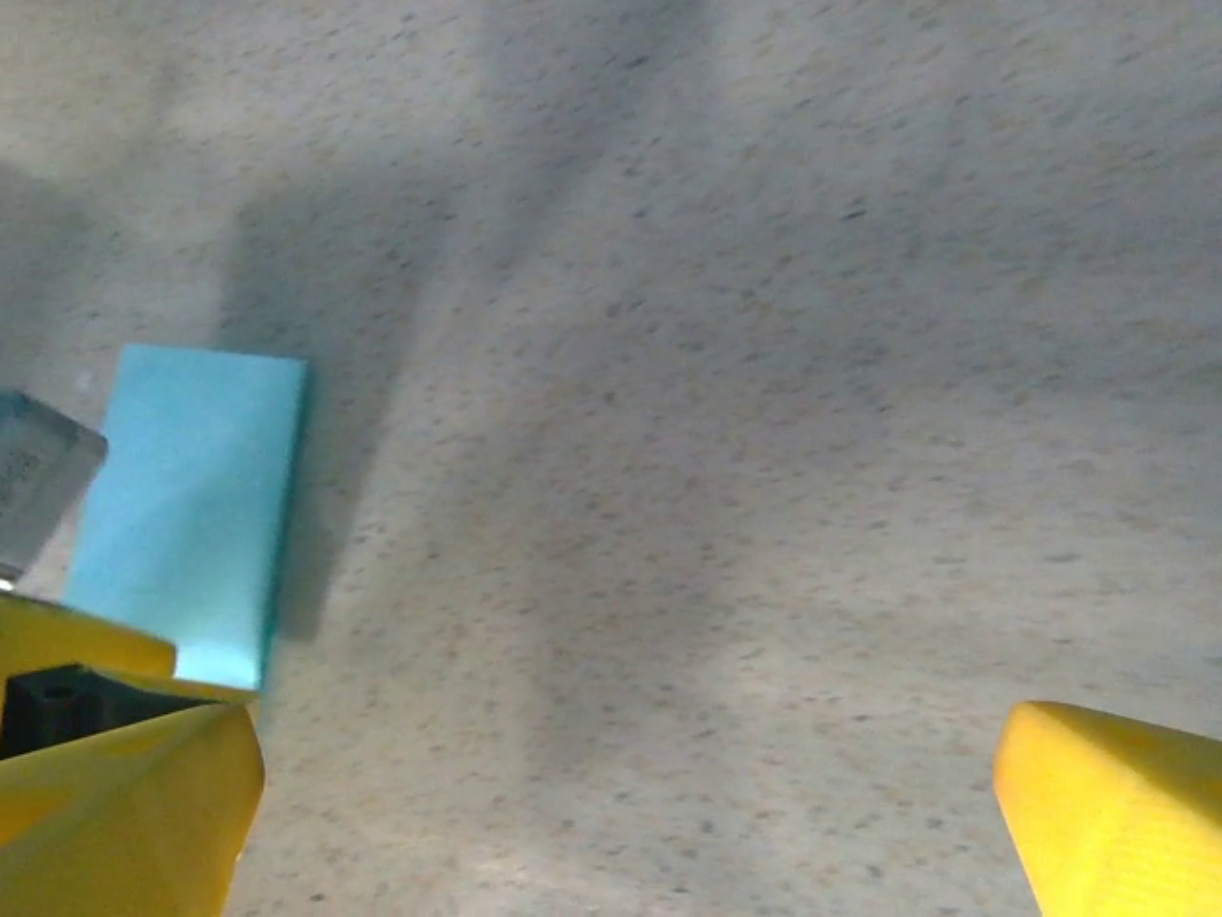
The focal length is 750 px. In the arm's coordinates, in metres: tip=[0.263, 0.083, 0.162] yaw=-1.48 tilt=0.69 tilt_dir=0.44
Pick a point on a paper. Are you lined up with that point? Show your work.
Paper: at (193, 505)
Going straight down, the gripper lands at: (755, 656)
Offset right in the picture ≈ -0.223 m
Offset up in the picture ≈ 0.057 m
Picture right, in the arm's axes = (cos(yaw), sin(yaw)) = (cos(-1.48), sin(-1.48)) = (0.091, -0.996)
Picture up, in the arm's axes = (-sin(yaw), cos(yaw)) = (0.996, 0.091)
Move = offset right * picture right + offset up * picture up = -0.223 * (0.091, -0.996) + 0.057 * (0.996, 0.091) = (0.036, 0.227) m
Target = tip + move = (0.263, 0.083) + (0.036, 0.227) = (0.299, 0.310) m
Length of the move = sqrt(0.036^2 + 0.227^2) = 0.230 m
Lined up (within 0.02 m)? 0.230 >= 0.02, so no
